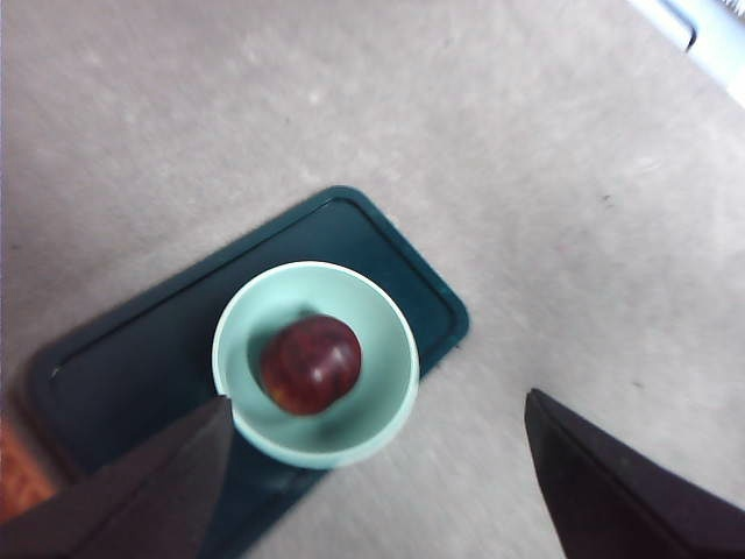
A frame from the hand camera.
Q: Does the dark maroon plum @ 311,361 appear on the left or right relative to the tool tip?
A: left
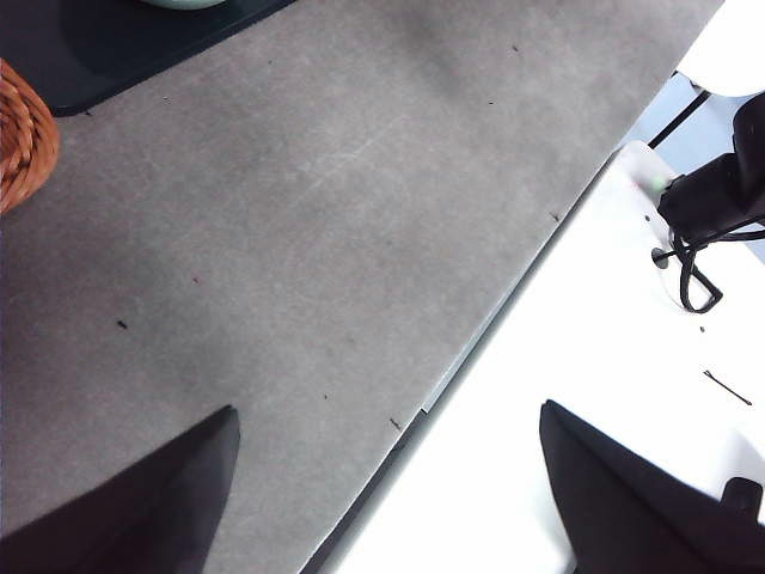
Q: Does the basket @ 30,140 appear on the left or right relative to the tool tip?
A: left
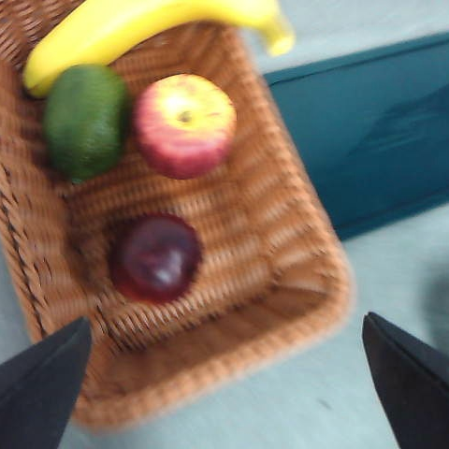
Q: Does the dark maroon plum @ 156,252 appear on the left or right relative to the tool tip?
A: left
